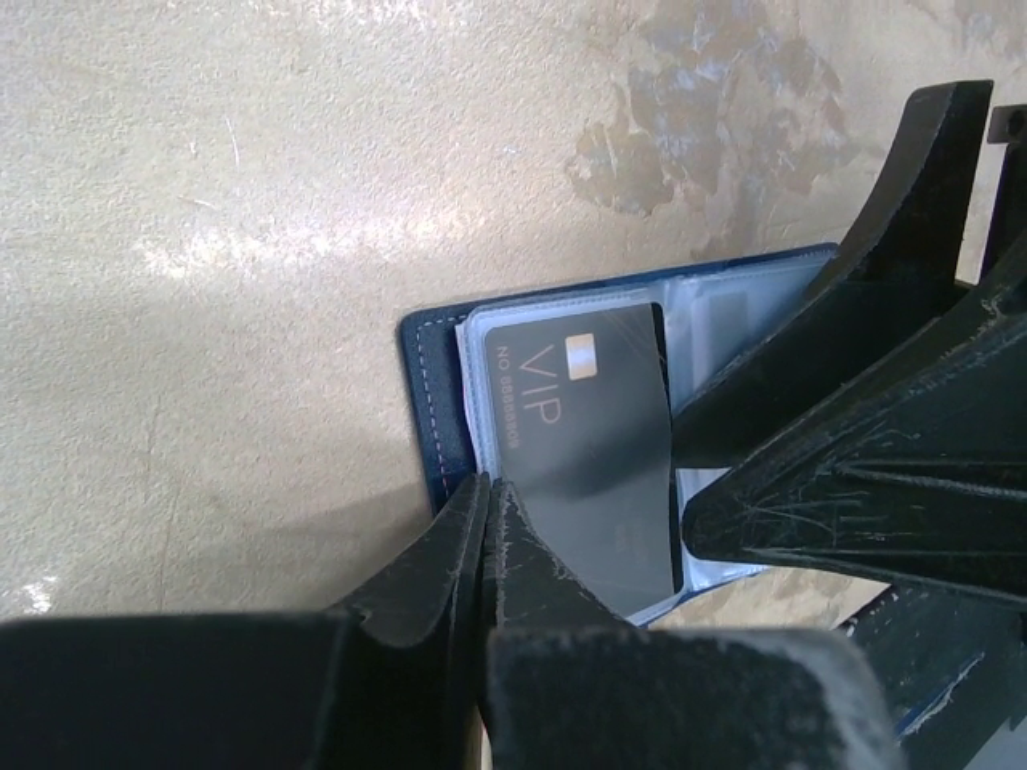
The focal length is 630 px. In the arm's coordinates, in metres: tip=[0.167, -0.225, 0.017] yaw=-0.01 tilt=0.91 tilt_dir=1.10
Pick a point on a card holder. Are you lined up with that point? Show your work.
Card holder: pixel (430, 401)
Where the gripper would land if lowered vertically: (475, 487)
Gap right in the picture ~ -0.012 m
Gap up in the picture ~ 0.022 m
Picture right, in the arm's axes = (cos(yaw), sin(yaw)) = (cos(-0.01), sin(-0.01)) = (1.000, -0.010)
Picture up, in the arm's axes = (-sin(yaw), cos(yaw)) = (0.010, 1.000)
Move = gap right * picture right + gap up * picture up = -0.012 * (1.000, -0.010) + 0.022 * (0.010, 1.000) = (-0.012, 0.022) m
Target = tip + move = (0.167, -0.225) + (-0.012, 0.022) = (0.155, -0.203) m
Length of the move = sqrt((-0.012)**2 + 0.022**2) = 0.025 m
Lined up (within 0.02 m)? 0.025 >= 0.02, so no
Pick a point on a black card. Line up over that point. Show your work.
Black card: pixel (578, 457)
Where the gripper would land if lowered vertically: (475, 487)
Gap right in the picture ~ 0.027 m
Gap up in the picture ~ 0.006 m
Picture right, in the arm's axes = (cos(yaw), sin(yaw)) = (cos(-0.01), sin(-0.01)) = (1.000, -0.010)
Picture up, in the arm's axes = (-sin(yaw), cos(yaw)) = (0.010, 1.000)
Move = gap right * picture right + gap up * picture up = 0.027 * (1.000, -0.010) + 0.006 * (0.010, 1.000) = (0.027, 0.006) m
Target = tip + move = (0.167, -0.225) + (0.027, 0.006) = (0.194, -0.219) m
Length of the move = sqrt(0.027**2 + 0.006**2) = 0.028 m
Lined up before the move (within 0.02 m)? 0.028 >= 0.02, so no
